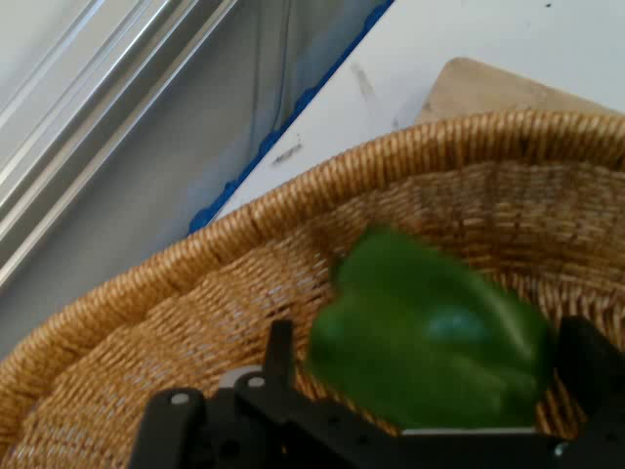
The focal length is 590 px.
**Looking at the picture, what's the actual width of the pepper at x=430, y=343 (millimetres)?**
Best guess: 72 millimetres.

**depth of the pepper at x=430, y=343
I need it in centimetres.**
Around 19.3 centimetres.

